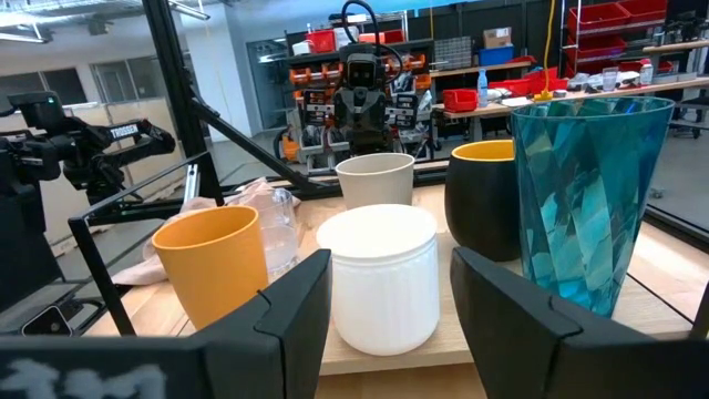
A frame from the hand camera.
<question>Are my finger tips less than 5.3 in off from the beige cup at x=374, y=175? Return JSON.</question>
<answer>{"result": false}</answer>
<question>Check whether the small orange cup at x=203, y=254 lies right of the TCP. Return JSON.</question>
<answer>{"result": false}</answer>
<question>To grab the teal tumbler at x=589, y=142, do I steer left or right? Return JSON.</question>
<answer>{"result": "right"}</answer>
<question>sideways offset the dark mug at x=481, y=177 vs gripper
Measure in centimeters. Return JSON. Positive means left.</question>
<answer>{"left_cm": -10.2}</answer>
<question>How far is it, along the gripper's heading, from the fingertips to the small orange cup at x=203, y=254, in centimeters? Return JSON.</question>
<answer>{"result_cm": 12.0}</answer>
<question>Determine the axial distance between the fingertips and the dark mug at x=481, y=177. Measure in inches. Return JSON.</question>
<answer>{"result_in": 8.4}</answer>
